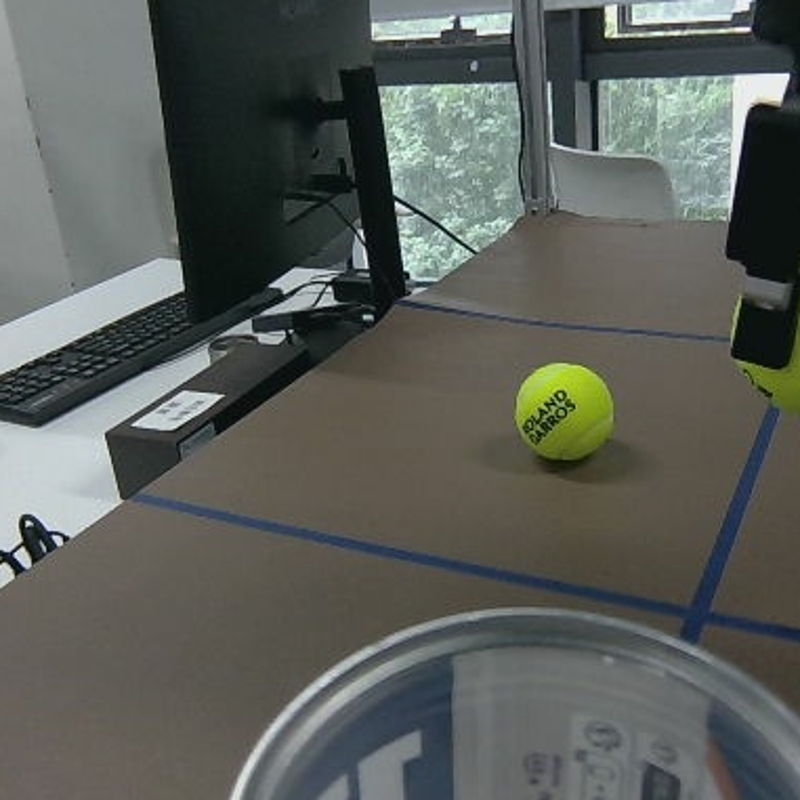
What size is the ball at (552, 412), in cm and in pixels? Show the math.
Actual size ~ 6.6 cm
Edges: (515, 412), (612, 412)
Apparent size = 612 - 515 = 97 px
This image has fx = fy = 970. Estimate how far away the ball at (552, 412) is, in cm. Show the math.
Distance = focal length * actual size / apparent size = 970 * 6.6 / 97 = 66.0 cm
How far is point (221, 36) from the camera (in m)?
0.894
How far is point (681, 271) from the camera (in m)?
1.053
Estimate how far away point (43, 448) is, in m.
1.009
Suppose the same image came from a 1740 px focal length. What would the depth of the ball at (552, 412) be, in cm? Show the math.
Distance = focal length * actual size / apparent size = 1740 * 6.6 / 97 = 118.4 cm
